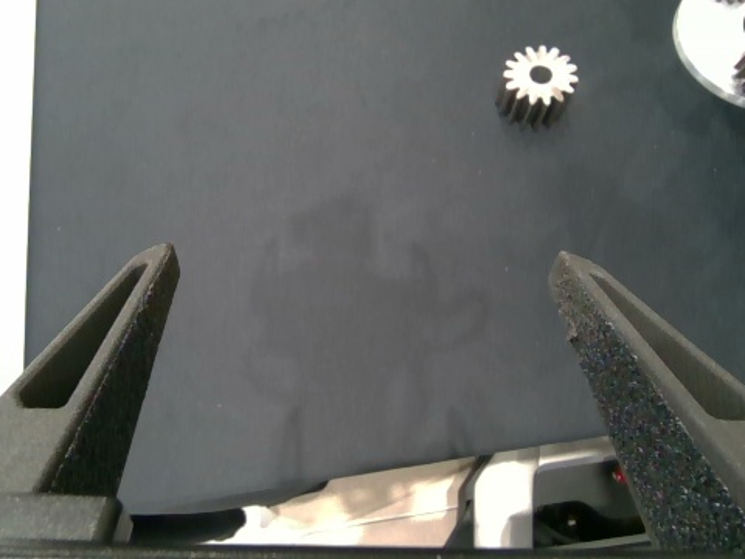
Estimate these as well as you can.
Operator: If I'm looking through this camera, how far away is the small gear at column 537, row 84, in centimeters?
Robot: 35.3
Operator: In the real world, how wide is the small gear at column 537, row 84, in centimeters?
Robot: 4.6
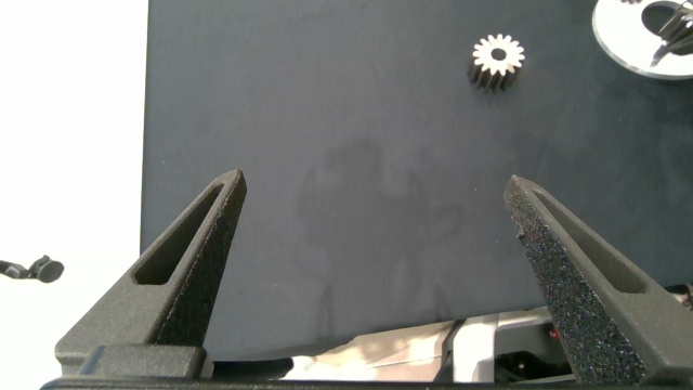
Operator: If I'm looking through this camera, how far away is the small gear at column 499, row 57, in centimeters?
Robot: 36.5
